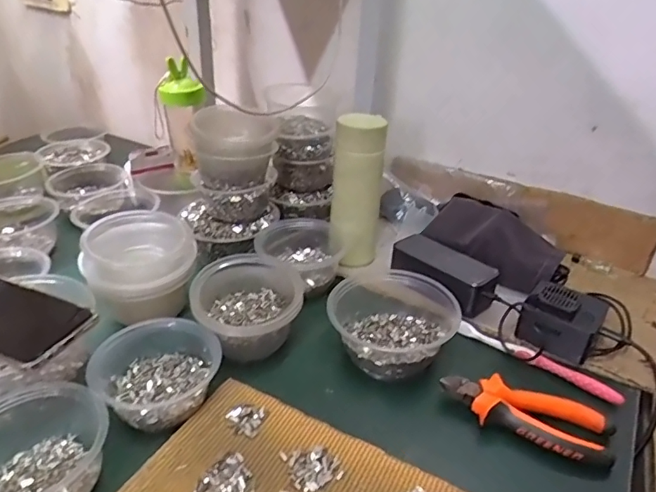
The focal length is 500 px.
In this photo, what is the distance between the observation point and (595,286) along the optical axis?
2.204 ft

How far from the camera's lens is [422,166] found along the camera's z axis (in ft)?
2.593

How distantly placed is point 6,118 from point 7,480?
1371 mm

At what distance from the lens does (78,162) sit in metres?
0.809

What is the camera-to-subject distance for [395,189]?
2.586ft

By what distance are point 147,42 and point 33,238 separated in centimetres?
50.1

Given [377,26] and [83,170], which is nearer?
[377,26]

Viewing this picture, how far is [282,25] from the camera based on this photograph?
0.837 m

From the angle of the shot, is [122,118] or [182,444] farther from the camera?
[122,118]

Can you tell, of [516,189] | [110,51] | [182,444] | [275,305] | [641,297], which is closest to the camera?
[182,444]

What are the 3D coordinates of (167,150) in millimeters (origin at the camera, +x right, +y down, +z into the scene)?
(-261, -155, 806)

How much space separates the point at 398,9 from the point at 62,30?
850 millimetres

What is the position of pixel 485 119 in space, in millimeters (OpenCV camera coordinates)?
(239, -193, 758)

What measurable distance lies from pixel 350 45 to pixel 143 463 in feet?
1.872

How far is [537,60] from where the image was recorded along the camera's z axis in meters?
0.619

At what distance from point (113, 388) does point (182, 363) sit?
6.7 centimetres

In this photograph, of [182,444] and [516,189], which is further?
[516,189]

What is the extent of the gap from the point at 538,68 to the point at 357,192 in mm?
275

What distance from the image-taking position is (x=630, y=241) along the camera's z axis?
65.8cm

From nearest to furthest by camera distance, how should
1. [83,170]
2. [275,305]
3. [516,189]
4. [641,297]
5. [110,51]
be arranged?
[275,305] → [641,297] → [516,189] → [83,170] → [110,51]

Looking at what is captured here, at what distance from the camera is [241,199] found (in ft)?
2.113

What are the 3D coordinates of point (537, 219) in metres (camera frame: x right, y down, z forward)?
(0.306, -0.038, 0.726)

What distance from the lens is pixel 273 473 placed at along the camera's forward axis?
0.413 m
